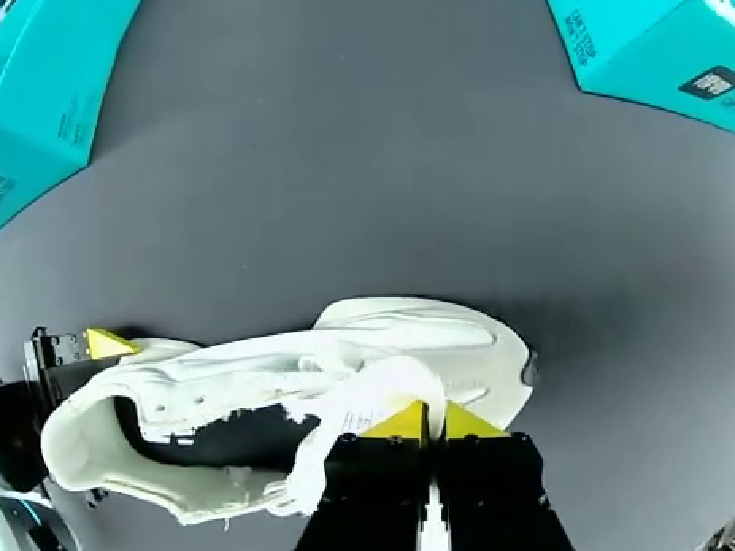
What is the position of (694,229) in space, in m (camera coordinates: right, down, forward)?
(0.290, -0.045, 0.190)

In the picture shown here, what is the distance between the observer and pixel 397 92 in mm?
202

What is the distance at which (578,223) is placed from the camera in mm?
197

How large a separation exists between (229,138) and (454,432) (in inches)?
8.74

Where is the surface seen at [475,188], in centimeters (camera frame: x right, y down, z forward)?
(6.7, -5.6, 20.0)

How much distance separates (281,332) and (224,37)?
0.240 meters

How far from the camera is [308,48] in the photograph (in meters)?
0.204

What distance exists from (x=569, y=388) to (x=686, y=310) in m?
0.144

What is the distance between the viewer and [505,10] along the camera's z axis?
196mm

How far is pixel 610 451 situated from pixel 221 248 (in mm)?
341

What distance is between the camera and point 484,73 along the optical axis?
198 millimetres

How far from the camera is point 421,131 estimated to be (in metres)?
0.201

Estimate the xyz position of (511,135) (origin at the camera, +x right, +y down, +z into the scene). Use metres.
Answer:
(0.095, -0.097, 0.198)

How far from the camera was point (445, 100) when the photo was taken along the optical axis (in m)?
0.200

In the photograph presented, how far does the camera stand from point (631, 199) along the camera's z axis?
0.194 metres

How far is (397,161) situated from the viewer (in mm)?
202

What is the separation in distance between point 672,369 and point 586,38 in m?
0.291

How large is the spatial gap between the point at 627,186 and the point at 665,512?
0.381 metres
